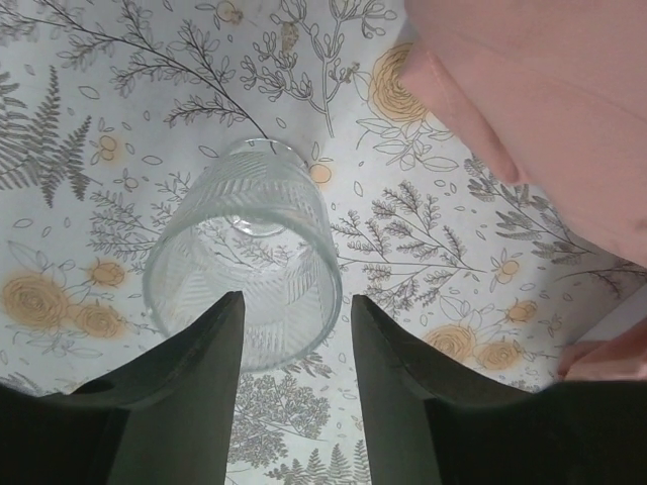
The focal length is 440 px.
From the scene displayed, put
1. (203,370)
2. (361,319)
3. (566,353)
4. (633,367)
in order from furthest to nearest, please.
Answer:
(566,353) → (633,367) → (361,319) → (203,370)

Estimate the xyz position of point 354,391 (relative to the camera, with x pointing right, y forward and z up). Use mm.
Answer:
(23, 325, -112)

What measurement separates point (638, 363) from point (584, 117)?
132mm

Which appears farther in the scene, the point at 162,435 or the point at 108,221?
the point at 108,221

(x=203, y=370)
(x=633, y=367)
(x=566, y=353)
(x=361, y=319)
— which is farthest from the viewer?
(x=566, y=353)

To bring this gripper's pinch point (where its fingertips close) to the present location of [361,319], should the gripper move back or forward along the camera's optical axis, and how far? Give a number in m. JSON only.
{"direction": "back", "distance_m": 0.023}

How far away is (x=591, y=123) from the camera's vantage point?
0.510 feet

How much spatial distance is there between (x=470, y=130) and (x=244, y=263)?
0.478 feet

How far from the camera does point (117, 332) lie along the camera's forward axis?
289 mm

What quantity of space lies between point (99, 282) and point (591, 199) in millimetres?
272

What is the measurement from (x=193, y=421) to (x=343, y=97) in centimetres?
19.0

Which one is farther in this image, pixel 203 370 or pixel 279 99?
pixel 279 99

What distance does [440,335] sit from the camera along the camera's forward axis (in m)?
0.31

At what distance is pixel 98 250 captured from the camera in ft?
0.85

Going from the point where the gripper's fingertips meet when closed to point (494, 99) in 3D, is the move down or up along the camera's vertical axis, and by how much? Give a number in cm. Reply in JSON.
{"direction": "up", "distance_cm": 7.3}

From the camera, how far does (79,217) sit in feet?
0.82

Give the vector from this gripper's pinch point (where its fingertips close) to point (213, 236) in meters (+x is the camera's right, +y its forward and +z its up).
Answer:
(-0.057, 0.106, 0.024)

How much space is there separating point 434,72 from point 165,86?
134 mm

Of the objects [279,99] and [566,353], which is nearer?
[279,99]

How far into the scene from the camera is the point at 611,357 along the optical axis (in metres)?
0.25

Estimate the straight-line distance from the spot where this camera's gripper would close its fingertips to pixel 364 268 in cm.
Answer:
13.3

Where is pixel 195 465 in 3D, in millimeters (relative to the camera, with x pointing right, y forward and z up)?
(-24, 81, -42)

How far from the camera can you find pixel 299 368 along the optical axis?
1.022ft

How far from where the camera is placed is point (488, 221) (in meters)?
0.27

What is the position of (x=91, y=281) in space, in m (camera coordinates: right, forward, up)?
(-0.148, 0.270, -0.025)

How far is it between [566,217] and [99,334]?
287 mm

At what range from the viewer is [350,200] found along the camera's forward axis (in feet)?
0.84
